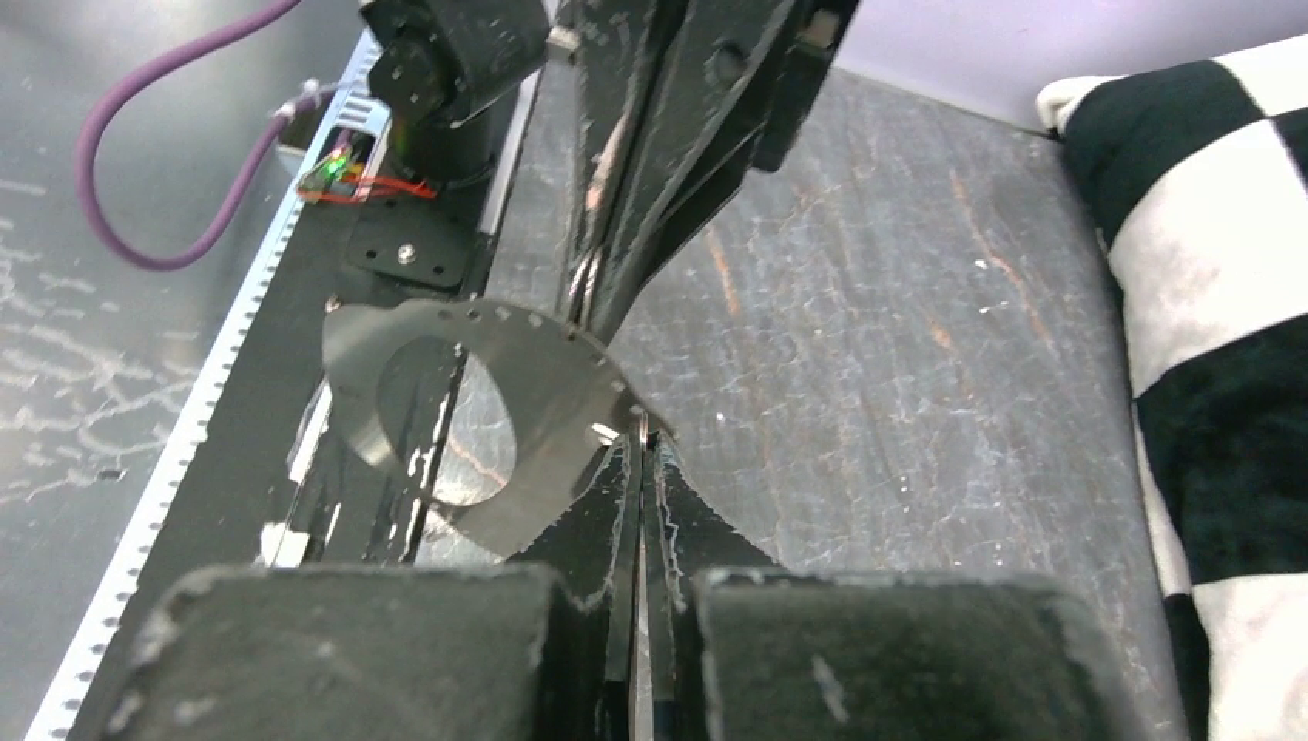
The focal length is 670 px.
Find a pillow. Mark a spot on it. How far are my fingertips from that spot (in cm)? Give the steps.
Where the fingertips would meet: pixel (643, 448), depth ~ 15.0 cm
Pillow: pixel (1183, 135), depth ~ 49.2 cm
Ahead = object depth - fingertip depth = 49.2 - 15.0 = 34.2 cm
Right of the fingertips ~ 39.9 cm
Down from the fingertips ~ -19.4 cm
Straight-line distance = sqrt(ahead**2 + right**2 + down**2) = sqrt(34.2**2 + 39.9**2 + (-19.4)**2) = 56.0 cm
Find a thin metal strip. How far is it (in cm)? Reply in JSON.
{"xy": [88, 641], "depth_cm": 29.0}
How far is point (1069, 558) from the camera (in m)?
0.45
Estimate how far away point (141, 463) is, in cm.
32.5
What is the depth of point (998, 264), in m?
0.56
